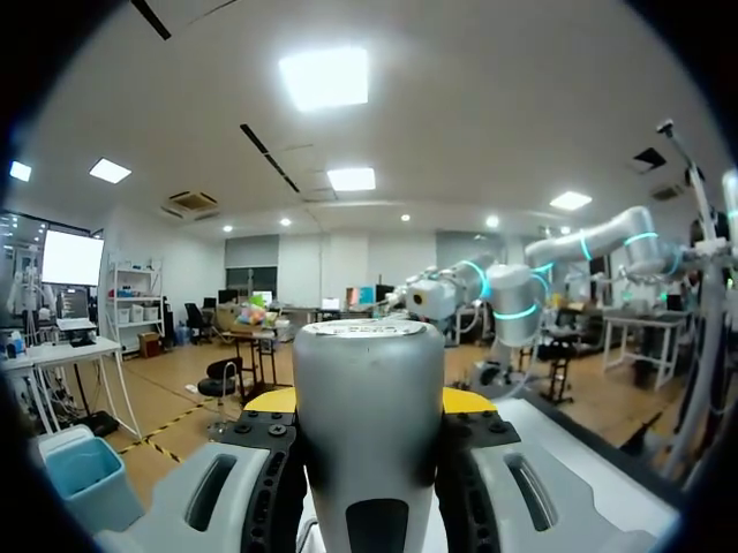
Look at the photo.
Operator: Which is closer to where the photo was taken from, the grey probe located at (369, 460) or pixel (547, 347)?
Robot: The grey probe located at (369, 460)
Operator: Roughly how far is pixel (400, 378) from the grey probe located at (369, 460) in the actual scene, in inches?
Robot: 1.2 in
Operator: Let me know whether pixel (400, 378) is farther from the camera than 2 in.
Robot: Yes
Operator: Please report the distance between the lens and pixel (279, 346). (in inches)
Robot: 184.3 in
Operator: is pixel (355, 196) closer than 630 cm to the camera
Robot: Yes
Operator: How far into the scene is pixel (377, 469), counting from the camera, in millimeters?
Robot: 61 mm
